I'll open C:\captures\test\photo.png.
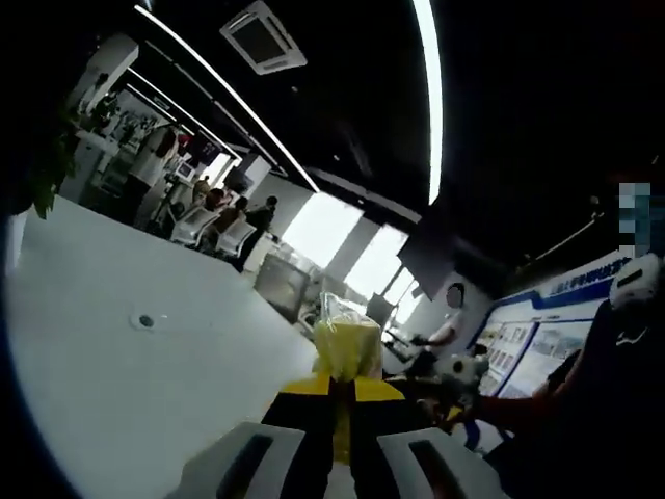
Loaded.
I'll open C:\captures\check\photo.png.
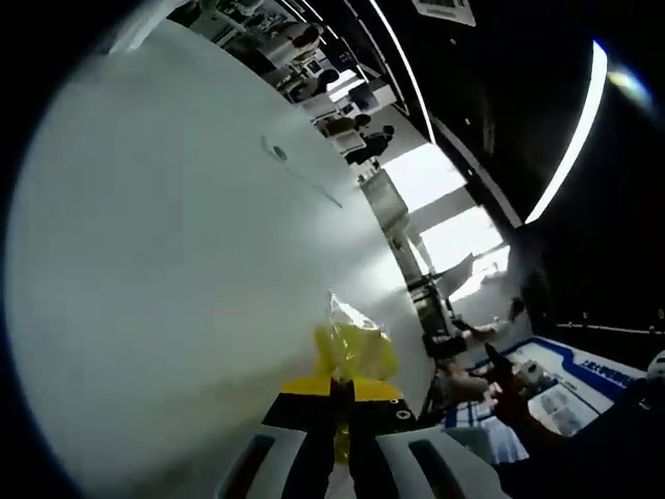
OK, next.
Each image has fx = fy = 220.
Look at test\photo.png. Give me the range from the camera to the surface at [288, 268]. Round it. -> About 1.6 m.
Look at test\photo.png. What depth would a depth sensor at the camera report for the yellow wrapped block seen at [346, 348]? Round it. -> Depth: 0.1 m.
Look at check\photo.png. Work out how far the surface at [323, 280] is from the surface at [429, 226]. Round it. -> Around 4.7 m.
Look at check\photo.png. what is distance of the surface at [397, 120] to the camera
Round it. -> Depth: 5.1 m.
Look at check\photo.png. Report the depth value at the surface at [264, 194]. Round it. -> Around 0.3 m.
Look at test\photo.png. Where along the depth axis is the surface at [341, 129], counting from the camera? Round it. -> About 3.0 m from the camera.
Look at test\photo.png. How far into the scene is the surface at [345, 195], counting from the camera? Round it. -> Its depth is about 5.3 m.
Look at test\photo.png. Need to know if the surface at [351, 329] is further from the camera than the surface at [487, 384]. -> No.
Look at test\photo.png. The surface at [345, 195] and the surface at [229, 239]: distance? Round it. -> Best guess: 3.3 m.
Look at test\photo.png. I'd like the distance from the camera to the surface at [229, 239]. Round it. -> The camera is 2.7 m from the surface at [229, 239].
